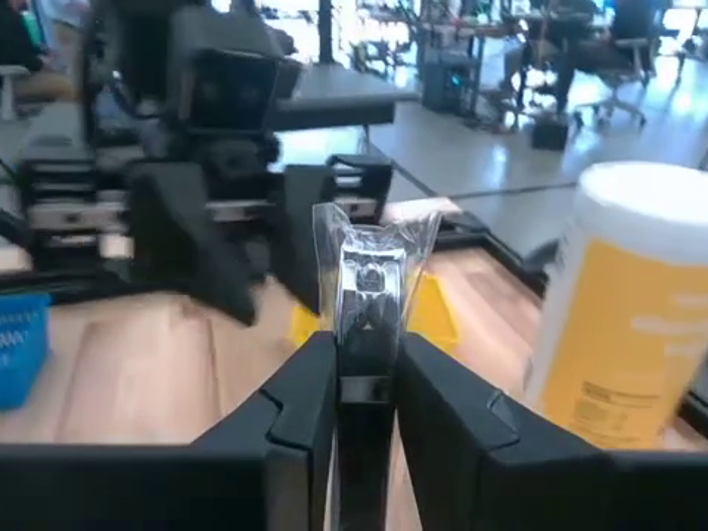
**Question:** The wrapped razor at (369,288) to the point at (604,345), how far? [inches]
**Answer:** ~11 in

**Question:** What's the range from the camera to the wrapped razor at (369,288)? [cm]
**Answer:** ~11 cm

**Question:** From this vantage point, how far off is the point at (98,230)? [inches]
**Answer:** ~9 in

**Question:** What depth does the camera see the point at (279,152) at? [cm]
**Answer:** ~25 cm

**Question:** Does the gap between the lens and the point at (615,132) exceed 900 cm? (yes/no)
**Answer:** no

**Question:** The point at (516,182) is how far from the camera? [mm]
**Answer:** ~3375 mm

